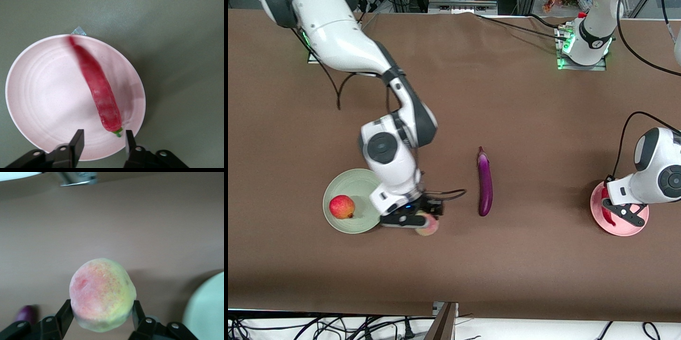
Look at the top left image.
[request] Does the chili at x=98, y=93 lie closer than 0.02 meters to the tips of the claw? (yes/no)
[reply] no
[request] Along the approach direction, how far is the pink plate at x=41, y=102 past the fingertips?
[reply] Roughly 49 millimeters ahead of the tips.
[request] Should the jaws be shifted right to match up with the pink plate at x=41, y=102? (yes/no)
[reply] no
